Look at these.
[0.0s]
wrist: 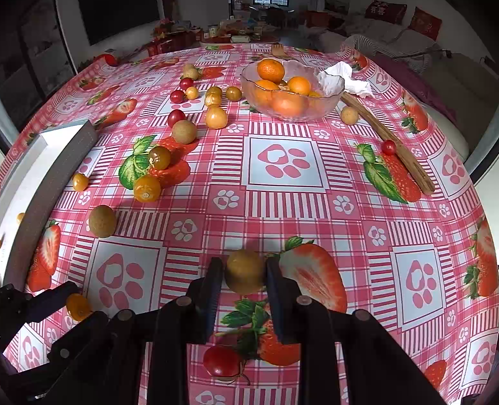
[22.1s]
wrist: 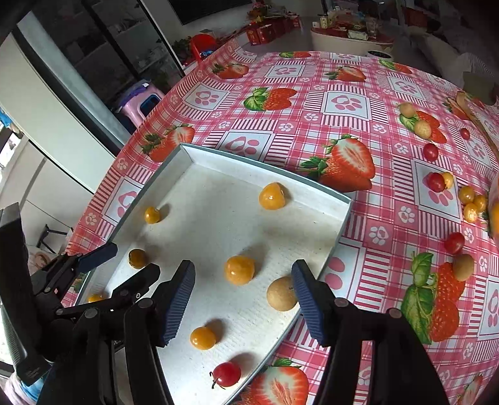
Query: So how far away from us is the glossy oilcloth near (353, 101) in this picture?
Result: Estimated at 9.6 inches.
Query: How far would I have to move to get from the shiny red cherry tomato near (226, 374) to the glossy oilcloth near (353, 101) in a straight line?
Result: ~14.3 inches
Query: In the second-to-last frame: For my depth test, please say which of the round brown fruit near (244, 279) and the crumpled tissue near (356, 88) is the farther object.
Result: The crumpled tissue is the more distant one.
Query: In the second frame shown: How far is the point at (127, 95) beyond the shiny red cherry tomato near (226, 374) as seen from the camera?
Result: 34.9 inches.
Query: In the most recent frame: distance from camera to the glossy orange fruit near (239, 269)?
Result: Looks like 5.7 inches.
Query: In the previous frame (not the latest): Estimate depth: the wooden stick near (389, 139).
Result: Roughly 7.3 inches from the viewpoint.
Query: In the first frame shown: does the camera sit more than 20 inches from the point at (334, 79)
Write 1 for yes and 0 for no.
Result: 0
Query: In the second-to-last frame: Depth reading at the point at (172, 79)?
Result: 12.2 inches from the camera.
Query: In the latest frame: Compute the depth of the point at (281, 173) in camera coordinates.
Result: It's roughly 6.7 inches from the lens.
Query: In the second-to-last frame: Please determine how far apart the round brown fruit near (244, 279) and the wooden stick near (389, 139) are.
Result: Somewhere around 8.9 inches.
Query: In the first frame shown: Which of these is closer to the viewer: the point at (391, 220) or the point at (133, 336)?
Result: It looks like the point at (133, 336) is nearer.
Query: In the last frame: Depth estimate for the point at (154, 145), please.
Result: It's roughly 11.3 inches from the lens.
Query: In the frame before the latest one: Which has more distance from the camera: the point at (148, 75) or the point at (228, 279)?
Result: I'd go with the point at (148, 75).
